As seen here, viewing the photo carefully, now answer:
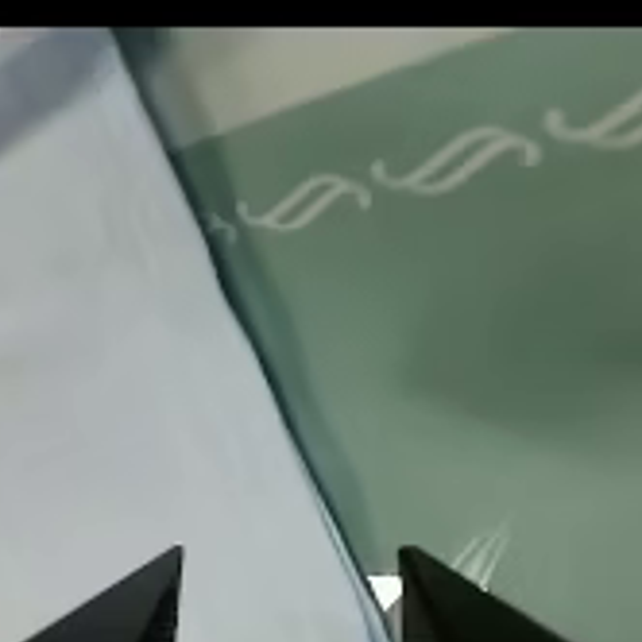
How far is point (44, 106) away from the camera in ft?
0.75

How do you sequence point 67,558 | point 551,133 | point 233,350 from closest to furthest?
point 551,133, point 233,350, point 67,558

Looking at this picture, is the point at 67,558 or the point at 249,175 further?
the point at 67,558

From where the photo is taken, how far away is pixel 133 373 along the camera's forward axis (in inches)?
9.86

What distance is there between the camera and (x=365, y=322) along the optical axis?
7.86 inches

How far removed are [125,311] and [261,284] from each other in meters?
0.05

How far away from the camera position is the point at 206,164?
0.21m

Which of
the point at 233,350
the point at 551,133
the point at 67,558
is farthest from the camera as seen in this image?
the point at 67,558

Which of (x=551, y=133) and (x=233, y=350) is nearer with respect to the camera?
(x=551, y=133)

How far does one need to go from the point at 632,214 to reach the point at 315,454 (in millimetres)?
99

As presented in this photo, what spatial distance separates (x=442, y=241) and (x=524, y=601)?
3.44 inches

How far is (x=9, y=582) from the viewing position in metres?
0.34

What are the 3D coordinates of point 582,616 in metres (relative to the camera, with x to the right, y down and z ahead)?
(0.059, 0.066, 0.197)

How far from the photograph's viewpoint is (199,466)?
9.82 inches

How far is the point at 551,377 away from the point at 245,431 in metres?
0.09

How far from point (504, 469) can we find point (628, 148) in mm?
73

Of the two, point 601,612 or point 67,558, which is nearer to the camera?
point 601,612

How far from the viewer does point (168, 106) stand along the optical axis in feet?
0.68

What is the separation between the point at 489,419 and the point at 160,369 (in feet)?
0.32

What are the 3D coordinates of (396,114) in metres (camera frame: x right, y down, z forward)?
(0.015, -0.040, 0.177)

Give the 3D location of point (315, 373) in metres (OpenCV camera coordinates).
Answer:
(-0.001, 0.013, 0.213)

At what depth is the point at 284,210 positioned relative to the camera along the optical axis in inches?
7.90

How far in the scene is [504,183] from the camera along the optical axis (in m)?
0.17
